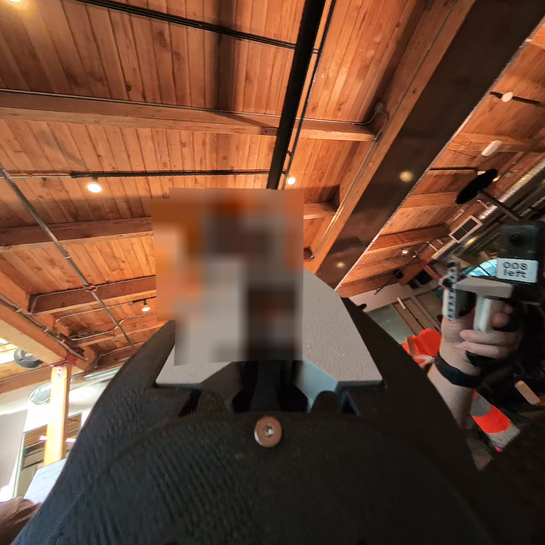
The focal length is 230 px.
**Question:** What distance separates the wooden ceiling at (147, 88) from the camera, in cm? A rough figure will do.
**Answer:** Roughly 197 cm

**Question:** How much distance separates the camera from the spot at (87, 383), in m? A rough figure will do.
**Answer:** Roughly 4.14 m

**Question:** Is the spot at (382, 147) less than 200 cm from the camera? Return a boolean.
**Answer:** False

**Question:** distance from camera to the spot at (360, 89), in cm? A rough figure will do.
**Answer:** Roughly 268 cm

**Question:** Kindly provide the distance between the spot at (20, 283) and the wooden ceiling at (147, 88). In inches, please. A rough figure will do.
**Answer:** Roughly 117 in

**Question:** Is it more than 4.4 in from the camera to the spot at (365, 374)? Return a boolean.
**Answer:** False

